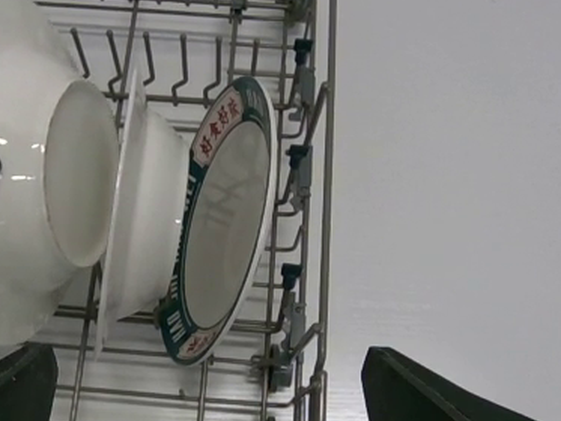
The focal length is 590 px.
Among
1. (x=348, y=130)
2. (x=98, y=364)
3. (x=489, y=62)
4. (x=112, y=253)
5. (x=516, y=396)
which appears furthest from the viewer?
(x=489, y=62)

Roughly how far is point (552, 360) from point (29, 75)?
427mm

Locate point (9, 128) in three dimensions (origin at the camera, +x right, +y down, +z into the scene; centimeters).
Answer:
(-12.1, -3.7, 25.8)

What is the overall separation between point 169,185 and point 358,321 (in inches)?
8.51

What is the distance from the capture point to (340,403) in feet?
1.438

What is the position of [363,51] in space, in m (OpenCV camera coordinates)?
(0.075, -0.146, 0.579)

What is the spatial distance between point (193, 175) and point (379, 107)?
20.5 cm

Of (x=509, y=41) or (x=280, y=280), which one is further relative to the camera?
(x=509, y=41)

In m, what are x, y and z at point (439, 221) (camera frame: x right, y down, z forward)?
(0.132, 0.011, 0.514)

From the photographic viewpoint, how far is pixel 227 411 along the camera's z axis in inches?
16.55

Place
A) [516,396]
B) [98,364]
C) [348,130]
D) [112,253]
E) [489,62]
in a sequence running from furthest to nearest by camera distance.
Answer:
1. [489,62]
2. [348,130]
3. [516,396]
4. [98,364]
5. [112,253]

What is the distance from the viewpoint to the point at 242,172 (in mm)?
365

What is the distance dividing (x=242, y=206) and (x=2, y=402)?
0.828 ft

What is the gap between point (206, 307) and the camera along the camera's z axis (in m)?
0.362

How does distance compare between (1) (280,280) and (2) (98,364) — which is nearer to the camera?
(2) (98,364)

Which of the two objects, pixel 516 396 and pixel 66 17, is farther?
pixel 66 17

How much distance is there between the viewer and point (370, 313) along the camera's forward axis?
472 mm

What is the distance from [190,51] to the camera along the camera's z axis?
546 mm

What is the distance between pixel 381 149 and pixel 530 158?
0.132m

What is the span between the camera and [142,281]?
317 millimetres

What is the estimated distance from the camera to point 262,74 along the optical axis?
0.540 meters

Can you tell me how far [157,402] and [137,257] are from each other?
15.8cm

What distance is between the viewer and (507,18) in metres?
0.616
